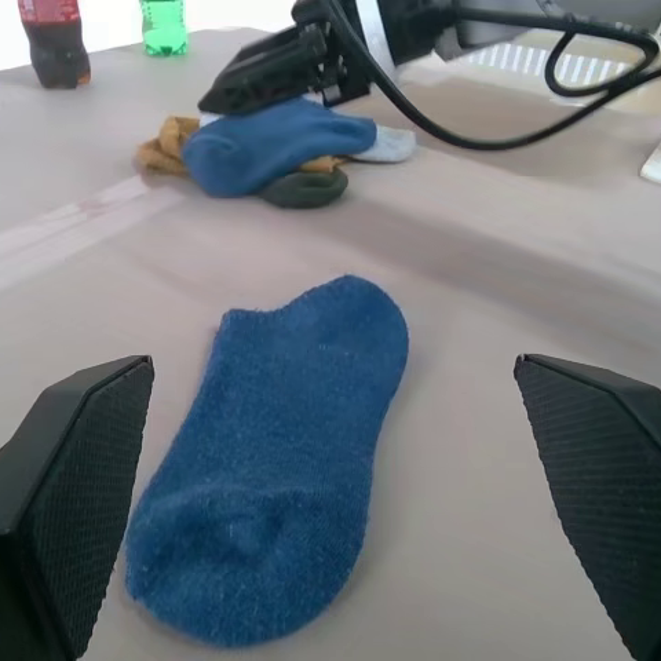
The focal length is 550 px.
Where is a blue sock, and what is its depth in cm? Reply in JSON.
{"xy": [247, 530], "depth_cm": 16.8}
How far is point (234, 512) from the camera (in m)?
0.171
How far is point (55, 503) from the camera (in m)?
0.064
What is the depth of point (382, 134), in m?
0.463
